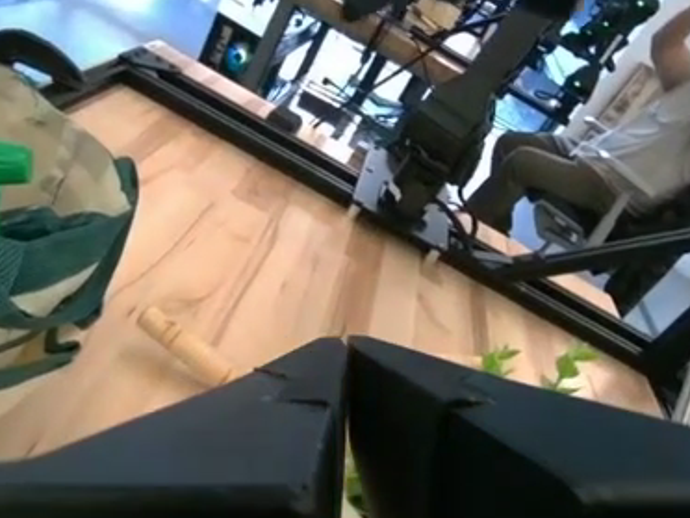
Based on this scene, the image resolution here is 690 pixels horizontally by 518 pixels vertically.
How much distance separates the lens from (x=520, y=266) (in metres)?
0.73

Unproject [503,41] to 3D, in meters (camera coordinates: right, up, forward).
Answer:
(0.166, 0.230, 0.652)

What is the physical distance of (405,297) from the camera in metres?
0.62

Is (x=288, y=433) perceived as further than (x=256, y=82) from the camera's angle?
No

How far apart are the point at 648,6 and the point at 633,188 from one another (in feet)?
2.46

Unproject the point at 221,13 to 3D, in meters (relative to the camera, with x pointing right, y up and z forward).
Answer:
(-0.525, 1.036, 2.501)

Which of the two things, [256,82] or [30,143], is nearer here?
[30,143]

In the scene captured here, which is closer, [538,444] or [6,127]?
[538,444]

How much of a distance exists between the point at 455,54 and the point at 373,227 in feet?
4.70

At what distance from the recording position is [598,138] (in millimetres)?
2584

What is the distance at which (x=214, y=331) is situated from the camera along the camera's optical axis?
17.39 inches

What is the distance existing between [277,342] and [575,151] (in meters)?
2.39

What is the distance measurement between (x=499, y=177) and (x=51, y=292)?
98.42 inches

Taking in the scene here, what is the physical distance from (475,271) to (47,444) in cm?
53.5

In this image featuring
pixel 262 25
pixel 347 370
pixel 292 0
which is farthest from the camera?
pixel 262 25

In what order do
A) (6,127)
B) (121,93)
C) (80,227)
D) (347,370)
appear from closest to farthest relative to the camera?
1. (347,370)
2. (80,227)
3. (6,127)
4. (121,93)

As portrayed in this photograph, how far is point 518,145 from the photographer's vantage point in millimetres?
2568

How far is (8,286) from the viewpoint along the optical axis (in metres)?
0.20

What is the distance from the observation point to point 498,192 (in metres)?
2.60

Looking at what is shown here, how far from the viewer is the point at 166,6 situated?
3783 millimetres

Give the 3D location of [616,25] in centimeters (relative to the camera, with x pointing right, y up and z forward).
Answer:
(86.2, 74.7, 199.3)

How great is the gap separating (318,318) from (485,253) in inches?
11.82

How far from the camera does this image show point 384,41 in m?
1.84
